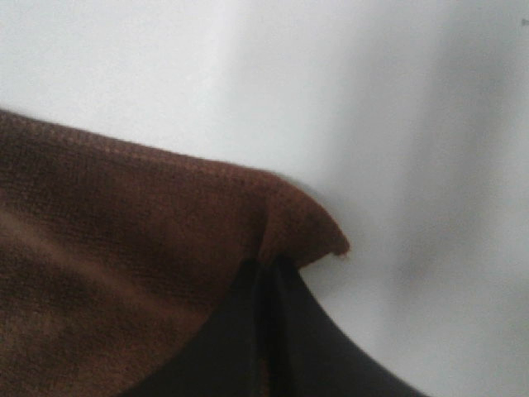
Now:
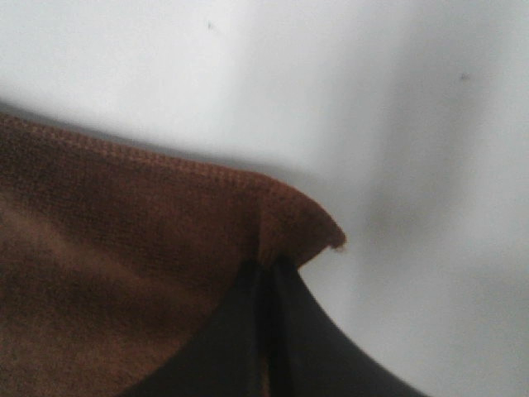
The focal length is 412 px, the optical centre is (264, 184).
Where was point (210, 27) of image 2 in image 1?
out of view
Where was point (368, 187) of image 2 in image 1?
[411, 156]
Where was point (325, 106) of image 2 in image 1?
[362, 61]
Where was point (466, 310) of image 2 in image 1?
[521, 297]
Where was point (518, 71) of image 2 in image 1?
out of view
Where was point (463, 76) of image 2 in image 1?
[525, 25]
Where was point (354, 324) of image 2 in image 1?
[392, 312]
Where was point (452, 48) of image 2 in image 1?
out of view
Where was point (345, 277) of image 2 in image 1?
[382, 259]
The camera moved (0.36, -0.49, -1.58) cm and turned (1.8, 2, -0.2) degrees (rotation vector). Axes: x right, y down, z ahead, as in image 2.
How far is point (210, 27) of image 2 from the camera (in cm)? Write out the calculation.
Same point in image 1: out of view, so can't triangulate
Depth ≈ 12.2 cm
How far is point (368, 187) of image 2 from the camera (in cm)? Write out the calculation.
Same point in image 1: (411, 156)
Lens distortion: small
Without the rotation = (411, 156) rotated by (-1.8, -2, 0.2) degrees = (395, 170)
Disparity in x = 395 − 368 = 27 px
Pixels from centre = 395 − 264 = 131 px
Depth = (focal length × move right − pixels from centre × move ahead) / disparity = (412 × 0.36 − 131 × (-1.58)) / 27 = (148.32 − (-206.98)) / 27 = 355.3 / 27 = 13.2 cm
